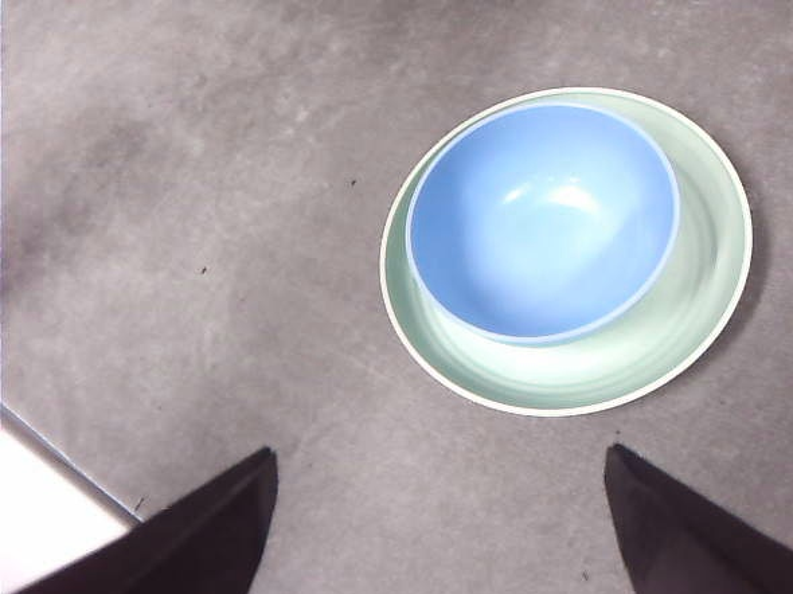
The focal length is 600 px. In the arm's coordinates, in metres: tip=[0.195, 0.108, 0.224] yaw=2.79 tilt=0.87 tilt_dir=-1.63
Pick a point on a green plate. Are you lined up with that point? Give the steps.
Green plate: at (601, 370)
Spot straight below the gripper: (572, 555)
Error right in the picture ~ 0.024 m
Error up in the picture ~ 0.091 m
Picture right, in the arm's axes = (cos(yaw), sin(yaw)) = (cos(2.79), sin(2.79)) = (-0.939, 0.344)
Picture up, in the arm's axes = (-sin(yaw), cos(yaw)) = (-0.344, -0.939)
Move = error right * picture right + error up * picture up = 0.024 * (-0.939, 0.344) + 0.091 * (-0.344, -0.939) = (-0.054, -0.077) m
New position = tip + move = (0.195, 0.108) + (-0.054, -0.077) = (0.141, 0.031) m
Distance to move = sqrt((-0.054)**2 + (-0.077)**2) = 0.094 m
Lined up (within 0.02 m)? 0.094 >= 0.02, so no
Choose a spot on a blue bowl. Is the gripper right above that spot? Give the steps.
Blue bowl: at (542, 221)
Spot straight below the gripper: (572, 555)
Error right in the picture ~ -0.001 m
Error up in the picture ~ 0.194 m
Picture right, in the arm's axes = (cos(yaw), sin(yaw)) = (cos(2.79), sin(2.79)) = (-0.939, 0.344)
Picture up, in the arm's axes = (-sin(yaw), cos(yaw)) = (-0.344, -0.939)
Move = error right * picture right + error up * picture up = -0.001 * (-0.939, 0.344) + 0.194 * (-0.344, -0.939) = (-0.066, -0.183) m
New position = tip + move = (0.195, 0.108) + (-0.066, -0.183) = (0.129, -0.075) m
Distance to move = sqrt((-0.066)**2 + (-0.183)**2) = 0.195 m
Lined up (within 0.02 m)? 0.195 >= 0.02, so no
